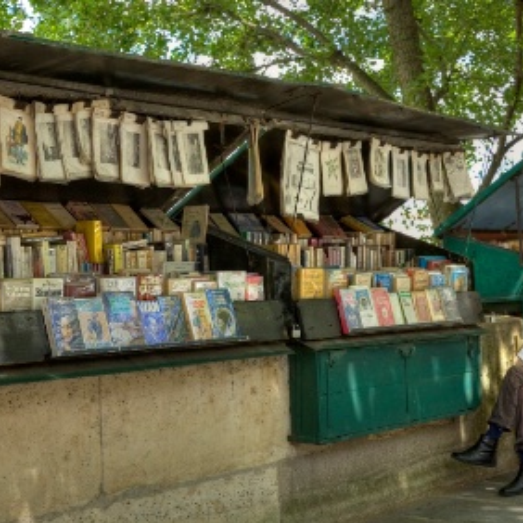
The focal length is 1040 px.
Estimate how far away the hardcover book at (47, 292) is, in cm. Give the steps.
Edge pixels: (32, 293), (63, 293)
Actual size ≈ 15.0 cm
Apparent size = 63 − 32 = 31 px
Distance from the camera = focal length × actual size ÷ apparent size = 1040 × 15.0 ÷ 31 = 503.2 cm
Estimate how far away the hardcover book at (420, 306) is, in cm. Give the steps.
Edge pixels: (418, 290), (425, 322)
Actual size ≈ 21.4 cm
Apparent size = √((425 − 418)² + (322 − 290)²) = 33 px
Distance from the camera = focal length × actual size ÷ apparent size = 1040 × 21.4 ÷ 33 = 674.4 cm
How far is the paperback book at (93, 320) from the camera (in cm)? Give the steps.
Edge pixels: (87, 298), (99, 349)
Actual size ≈ 24.7 cm
Apparent size = √((99 − 87)² + (349 − 298)²) = 52 px
Distance from the camera = focal length × actual size ÷ apparent size = 1040 × 24.7 ÷ 52 = 494.0 cm
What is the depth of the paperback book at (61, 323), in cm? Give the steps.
Edge pixels: (55, 297), (68, 355)
Actual size ≈ 27.1 cm
Apparent size = √((68 − 55)² + (355 − 297)²) = 59 px
Distance from the camera = focal length × actual size ÷ apparent size = 1040 × 27.1 ÷ 59 = 477.7 cm
